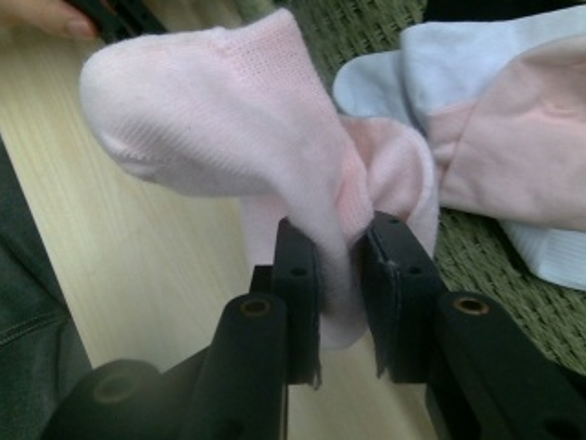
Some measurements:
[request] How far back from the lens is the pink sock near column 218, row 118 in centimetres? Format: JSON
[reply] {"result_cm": 8.6}
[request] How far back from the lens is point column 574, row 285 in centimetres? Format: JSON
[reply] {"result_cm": 23.1}
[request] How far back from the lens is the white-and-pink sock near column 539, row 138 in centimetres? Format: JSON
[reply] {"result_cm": 21.0}
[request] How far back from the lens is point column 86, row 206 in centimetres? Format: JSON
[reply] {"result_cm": 29.2}
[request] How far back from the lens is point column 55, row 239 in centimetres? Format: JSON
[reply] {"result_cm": 29.2}
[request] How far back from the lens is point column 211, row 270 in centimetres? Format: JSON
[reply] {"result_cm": 27.5}
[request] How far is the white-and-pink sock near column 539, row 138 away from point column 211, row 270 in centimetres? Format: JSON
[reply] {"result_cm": 21.4}
